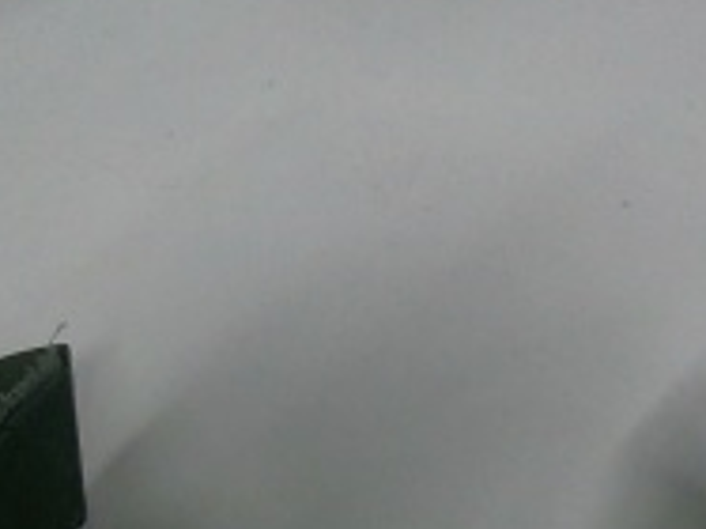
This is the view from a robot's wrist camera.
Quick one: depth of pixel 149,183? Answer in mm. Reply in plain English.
Maybe 135 mm.

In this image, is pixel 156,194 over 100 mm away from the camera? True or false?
true

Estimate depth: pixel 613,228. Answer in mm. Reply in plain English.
132 mm from the camera.

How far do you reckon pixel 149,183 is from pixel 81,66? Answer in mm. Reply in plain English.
roughly 30 mm

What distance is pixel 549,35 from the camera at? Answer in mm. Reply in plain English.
Pixel 549,35 sits about 154 mm away.

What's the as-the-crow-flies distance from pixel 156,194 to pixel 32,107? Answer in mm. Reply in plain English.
Roughly 30 mm in a straight line.

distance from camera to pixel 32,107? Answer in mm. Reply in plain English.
144 mm.

